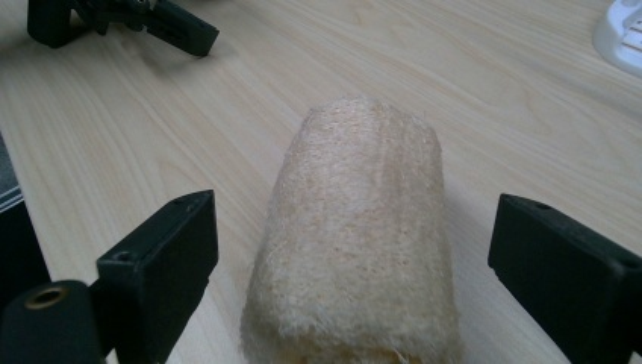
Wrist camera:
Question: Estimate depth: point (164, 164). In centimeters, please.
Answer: 18.4 centimeters

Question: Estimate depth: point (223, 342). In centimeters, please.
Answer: 13.1 centimeters

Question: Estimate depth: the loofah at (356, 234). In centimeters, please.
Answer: 8.7 centimeters

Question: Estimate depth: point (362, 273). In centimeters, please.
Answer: 8.2 centimeters

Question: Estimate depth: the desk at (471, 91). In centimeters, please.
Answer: 19.1 centimeters

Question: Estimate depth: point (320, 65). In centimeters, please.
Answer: 21.7 centimeters

